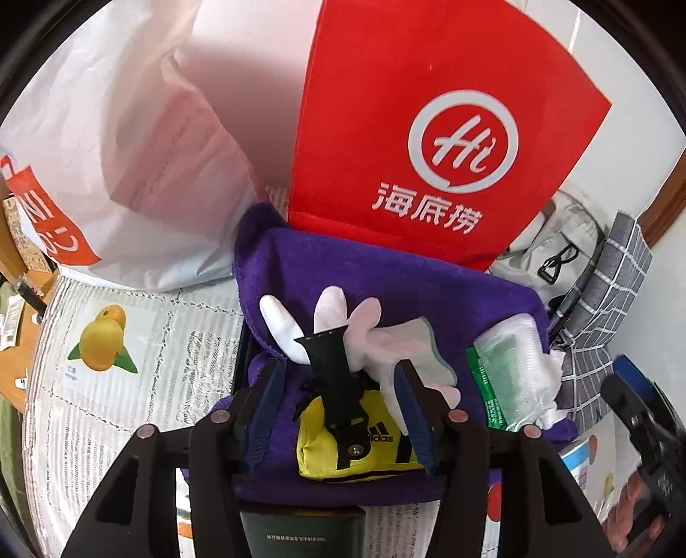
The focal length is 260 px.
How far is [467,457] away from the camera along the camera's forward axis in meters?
0.06

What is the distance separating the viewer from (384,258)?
0.780ft

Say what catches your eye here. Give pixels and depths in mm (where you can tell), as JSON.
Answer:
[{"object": "red paper bag", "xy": [429, 129], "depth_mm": 140}, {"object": "white mesh bag", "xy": [510, 361]}, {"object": "pale pink glove", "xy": [386, 339]}, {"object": "black strap", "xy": [337, 378], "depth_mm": 153}, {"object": "white plastic bag", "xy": [129, 150]}, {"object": "green packet", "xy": [487, 395], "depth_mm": 214}]

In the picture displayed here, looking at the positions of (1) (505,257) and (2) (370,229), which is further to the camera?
(1) (505,257)

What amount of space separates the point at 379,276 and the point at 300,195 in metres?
0.10

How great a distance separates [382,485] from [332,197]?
22.1cm

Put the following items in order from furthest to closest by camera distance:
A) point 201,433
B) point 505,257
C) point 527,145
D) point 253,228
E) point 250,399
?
point 505,257
point 253,228
point 527,145
point 250,399
point 201,433

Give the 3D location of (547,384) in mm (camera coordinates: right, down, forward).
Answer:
(219, 90, 201)

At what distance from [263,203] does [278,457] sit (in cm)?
20.3

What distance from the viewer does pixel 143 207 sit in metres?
0.10

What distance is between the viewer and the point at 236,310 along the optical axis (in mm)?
216

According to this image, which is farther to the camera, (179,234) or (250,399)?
(179,234)

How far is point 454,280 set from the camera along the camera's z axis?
0.26 meters

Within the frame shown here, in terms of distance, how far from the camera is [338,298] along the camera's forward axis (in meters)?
0.20

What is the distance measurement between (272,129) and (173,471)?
30.0 cm

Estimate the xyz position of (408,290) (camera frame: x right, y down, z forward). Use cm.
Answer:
(6.8, -0.7, 25.1)

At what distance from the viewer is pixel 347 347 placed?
158 mm

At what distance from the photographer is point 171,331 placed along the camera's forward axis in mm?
189
